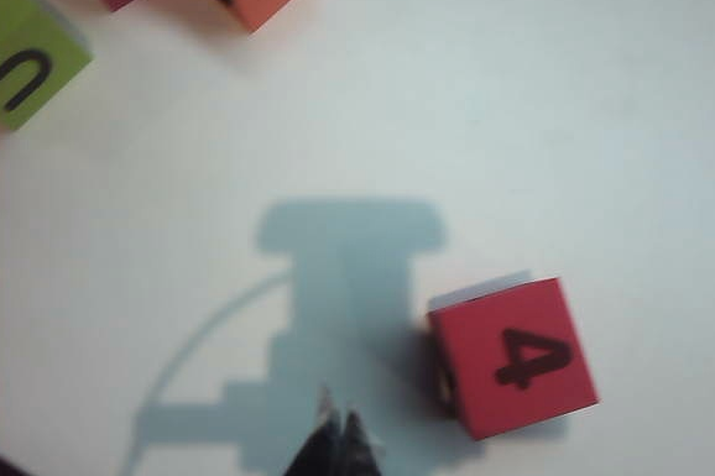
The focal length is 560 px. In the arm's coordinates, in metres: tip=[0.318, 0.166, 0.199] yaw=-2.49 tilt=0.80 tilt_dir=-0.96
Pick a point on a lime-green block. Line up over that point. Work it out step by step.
Lime-green block: at (37, 57)
Where the gripper would land: (360, 375)
Error right in the picture: about -0.151 m
Error up in the picture: about 0.138 m
Picture right, in the arm's axes = (cos(yaw), sin(yaw)) = (cos(-2.49), sin(-2.49)) = (-0.795, -0.606)
Picture up, in the arm's axes = (-sin(yaw), cos(yaw)) = (0.606, -0.795)
Move = error right * picture right + error up * picture up = -0.151 * (-0.795, -0.606) + 0.138 * (0.606, -0.795) = (0.204, -0.018) m
Goal = tip + move = (0.318, 0.166) + (0.204, -0.018) = (0.522, 0.148) m
Distance to move = sqrt(0.204^2 + (-0.018)^2) = 0.205 m
Lined up before moving (within 0.02 m)? 0.205 >= 0.02, so no
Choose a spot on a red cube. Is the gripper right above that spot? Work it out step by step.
Red cube: at (511, 350)
Where the gripper would land: (360, 375)
Error right in the picture: about 0.059 m
Error up in the picture: about 0.013 m
Picture right, in the arm's axes = (cos(yaw), sin(yaw)) = (cos(-2.49), sin(-2.49)) = (-0.795, -0.606)
Picture up, in the arm's axes = (-sin(yaw), cos(yaw)) = (0.606, -0.795)
Move = error right * picture right + error up * picture up = 0.059 * (-0.795, -0.606) + 0.013 * (0.606, -0.795) = (-0.039, -0.046) m
Goal = tip + move = (0.318, 0.166) + (-0.039, -0.046) = (0.279, 0.120) m
Distance to move = sqrt((-0.039)^2 + (-0.046)^2) = 0.060 m
Lined up (within 0.02 m)? 0.060 >= 0.02, so no
